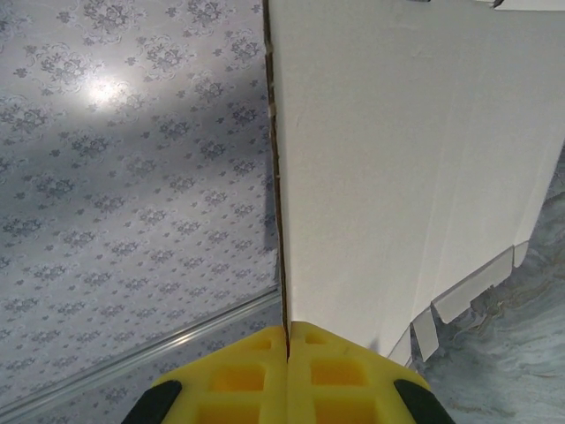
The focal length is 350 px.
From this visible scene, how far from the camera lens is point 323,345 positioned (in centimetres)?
7.8

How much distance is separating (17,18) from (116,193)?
0.28 m

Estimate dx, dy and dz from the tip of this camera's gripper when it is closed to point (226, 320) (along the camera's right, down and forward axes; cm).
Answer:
(-16.7, 27.7, 90.4)

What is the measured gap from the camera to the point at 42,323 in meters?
0.69

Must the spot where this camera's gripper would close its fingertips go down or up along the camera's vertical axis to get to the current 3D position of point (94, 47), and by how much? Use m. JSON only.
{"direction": "up", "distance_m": 0.251}

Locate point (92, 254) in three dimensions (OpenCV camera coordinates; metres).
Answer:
(-0.361, 0.080, 0.645)

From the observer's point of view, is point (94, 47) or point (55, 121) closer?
point (94, 47)

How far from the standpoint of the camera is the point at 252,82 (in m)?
0.59

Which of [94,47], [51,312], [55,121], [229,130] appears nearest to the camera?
[94,47]

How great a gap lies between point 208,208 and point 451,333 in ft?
1.63

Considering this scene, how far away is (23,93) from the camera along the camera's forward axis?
17.18 inches

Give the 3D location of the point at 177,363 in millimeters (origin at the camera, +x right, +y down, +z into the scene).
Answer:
(-280, 399, 906)

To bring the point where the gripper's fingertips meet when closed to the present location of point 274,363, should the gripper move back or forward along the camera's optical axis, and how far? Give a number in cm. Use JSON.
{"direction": "back", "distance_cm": 2.2}

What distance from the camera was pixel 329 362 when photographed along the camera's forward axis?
72mm

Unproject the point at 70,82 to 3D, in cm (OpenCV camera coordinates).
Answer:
(-28.5, -17.3, 45.6)

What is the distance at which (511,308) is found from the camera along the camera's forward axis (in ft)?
1.29

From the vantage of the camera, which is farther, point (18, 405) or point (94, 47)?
point (18, 405)

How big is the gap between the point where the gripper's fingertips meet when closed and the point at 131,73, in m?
0.51

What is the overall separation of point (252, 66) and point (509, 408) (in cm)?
61.9

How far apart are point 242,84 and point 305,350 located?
0.57 m

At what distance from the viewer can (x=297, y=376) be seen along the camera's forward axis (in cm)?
6.6

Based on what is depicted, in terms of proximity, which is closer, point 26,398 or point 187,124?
point 187,124

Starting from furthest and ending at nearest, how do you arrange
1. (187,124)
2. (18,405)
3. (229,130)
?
1. (18,405)
2. (229,130)
3. (187,124)

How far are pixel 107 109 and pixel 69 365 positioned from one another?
0.64m

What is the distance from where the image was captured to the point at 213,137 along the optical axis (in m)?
0.62

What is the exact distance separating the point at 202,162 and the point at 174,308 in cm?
43.2

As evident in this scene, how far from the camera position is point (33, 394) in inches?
31.37
